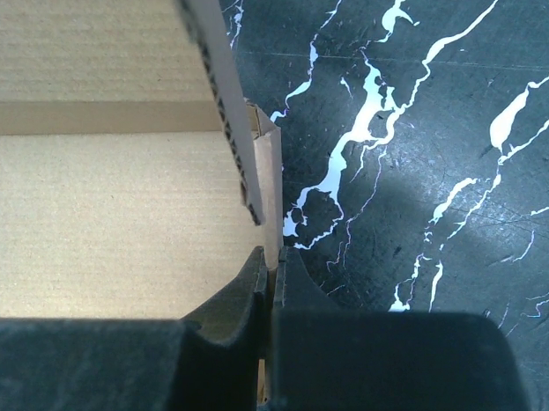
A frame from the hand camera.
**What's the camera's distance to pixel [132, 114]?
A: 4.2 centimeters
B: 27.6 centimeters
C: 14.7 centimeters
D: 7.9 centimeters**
C

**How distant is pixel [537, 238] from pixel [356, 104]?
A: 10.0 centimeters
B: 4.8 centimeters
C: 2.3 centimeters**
A

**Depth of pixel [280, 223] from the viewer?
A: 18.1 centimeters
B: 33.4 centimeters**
A

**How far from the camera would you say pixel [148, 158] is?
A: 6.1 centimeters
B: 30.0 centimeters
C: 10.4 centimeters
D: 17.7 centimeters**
D

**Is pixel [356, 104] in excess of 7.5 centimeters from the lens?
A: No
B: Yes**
B

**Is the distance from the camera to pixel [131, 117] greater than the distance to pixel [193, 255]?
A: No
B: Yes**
A

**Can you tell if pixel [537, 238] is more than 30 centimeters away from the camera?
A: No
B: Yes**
A

